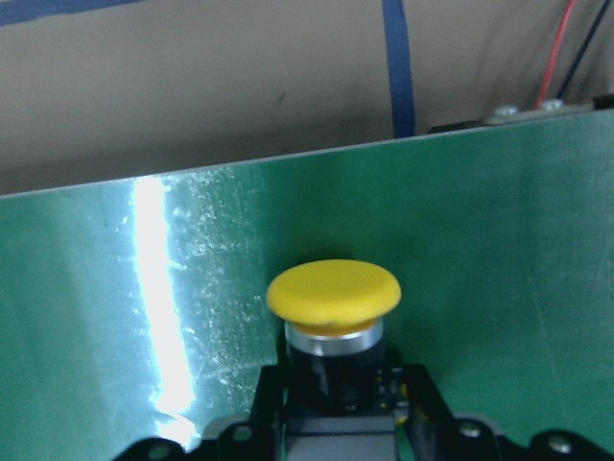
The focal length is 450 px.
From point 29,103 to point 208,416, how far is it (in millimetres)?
172

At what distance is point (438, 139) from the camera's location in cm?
14.3

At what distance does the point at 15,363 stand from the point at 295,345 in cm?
10.9

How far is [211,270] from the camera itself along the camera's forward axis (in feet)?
0.510

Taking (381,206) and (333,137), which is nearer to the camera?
(381,206)

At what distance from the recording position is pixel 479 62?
20.4cm

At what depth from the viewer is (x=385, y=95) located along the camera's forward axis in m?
0.208

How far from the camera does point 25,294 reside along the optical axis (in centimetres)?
16.0

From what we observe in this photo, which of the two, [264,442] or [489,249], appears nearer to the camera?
[264,442]

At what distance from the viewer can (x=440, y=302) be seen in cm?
15.3

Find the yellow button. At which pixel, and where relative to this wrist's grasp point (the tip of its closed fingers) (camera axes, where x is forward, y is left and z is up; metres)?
(333, 291), offset (-0.025, 0.004, 0.039)

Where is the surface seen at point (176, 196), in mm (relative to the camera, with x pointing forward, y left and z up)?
(151, 45, 12)

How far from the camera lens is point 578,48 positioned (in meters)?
0.200

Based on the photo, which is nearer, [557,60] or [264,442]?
[264,442]

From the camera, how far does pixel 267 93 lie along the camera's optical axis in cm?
21.1

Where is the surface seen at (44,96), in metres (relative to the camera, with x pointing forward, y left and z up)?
(0.216, 0.128, 0.065)

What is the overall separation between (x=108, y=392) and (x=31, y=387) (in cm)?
3.0

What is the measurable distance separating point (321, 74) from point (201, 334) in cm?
12.8
